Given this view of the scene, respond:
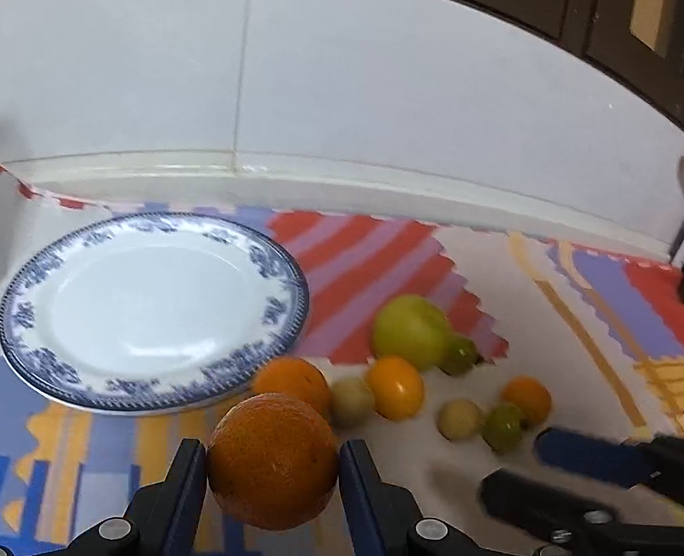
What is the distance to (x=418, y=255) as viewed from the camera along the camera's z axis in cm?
40.9

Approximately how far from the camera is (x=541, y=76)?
0.389 metres

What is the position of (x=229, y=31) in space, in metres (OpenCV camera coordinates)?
(-0.085, -0.215, 0.311)

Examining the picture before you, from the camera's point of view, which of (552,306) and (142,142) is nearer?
(142,142)

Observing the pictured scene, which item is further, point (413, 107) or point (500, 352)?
point (413, 107)

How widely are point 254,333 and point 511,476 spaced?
18.1cm

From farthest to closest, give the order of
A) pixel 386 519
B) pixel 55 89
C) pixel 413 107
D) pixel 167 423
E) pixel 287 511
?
pixel 413 107
pixel 55 89
pixel 167 423
pixel 287 511
pixel 386 519

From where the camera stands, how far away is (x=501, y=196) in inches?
18.43

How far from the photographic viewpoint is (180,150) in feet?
1.194

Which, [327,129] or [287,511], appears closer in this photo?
[287,511]

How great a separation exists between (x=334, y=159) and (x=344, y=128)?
3.4 centimetres

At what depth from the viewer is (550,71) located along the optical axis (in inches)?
15.21

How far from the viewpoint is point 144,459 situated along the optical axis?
7.02 inches

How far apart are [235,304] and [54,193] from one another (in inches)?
8.57

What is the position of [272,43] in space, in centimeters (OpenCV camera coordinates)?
(-5.1, -20.7, 32.7)

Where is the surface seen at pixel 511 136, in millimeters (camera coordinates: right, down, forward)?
(191, -160, 428)

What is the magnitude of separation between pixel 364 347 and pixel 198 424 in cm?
12.5

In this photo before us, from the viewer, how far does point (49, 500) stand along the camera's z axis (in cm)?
14.3

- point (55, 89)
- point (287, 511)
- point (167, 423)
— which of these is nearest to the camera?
point (287, 511)

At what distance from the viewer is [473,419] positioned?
0.737 ft

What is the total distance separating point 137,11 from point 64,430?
0.328 metres

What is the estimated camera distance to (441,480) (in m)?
0.209

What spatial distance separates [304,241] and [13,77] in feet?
1.051
